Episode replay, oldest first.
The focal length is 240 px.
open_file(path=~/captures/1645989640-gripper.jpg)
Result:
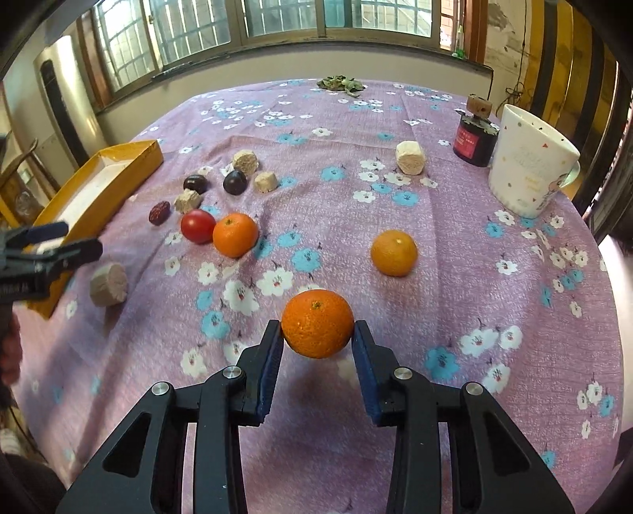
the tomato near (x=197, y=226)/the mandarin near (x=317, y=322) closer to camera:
mandarin
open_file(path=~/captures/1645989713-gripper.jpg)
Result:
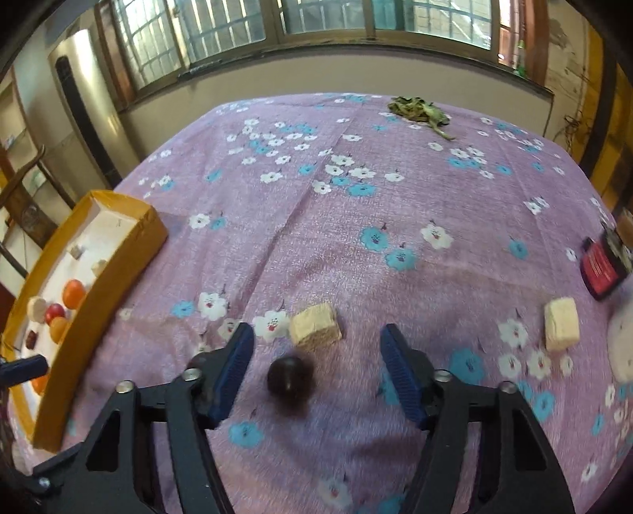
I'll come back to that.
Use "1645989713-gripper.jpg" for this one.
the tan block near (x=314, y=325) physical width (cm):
2.6
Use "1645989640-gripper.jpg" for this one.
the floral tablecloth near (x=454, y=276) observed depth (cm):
16.0
